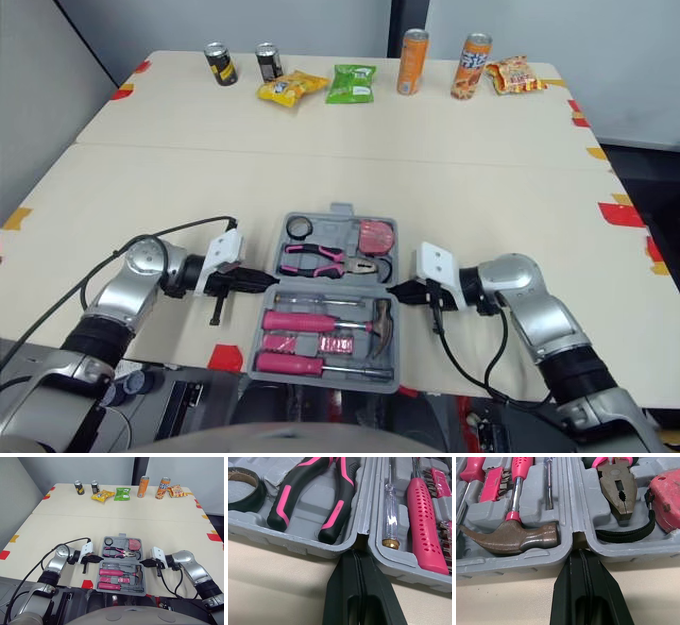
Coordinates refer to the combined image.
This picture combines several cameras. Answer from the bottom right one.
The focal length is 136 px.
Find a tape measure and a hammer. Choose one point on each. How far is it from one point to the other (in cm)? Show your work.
Tape measure: pixel (666, 502), depth: about 8.8 cm
Hammer: pixel (512, 539), depth: about 9.2 cm
Gap in the image plane: about 10.6 cm
Depth gap = 9.2 - 8.8 = 0.4 cm
Total distance = sqrt(gap in the image plane^2 + depth gap^2) = sqrt(10.6^2 + 0.4^2) = 10.6 cm
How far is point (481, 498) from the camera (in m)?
0.123
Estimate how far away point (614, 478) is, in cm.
10.9
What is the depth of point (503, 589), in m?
0.099
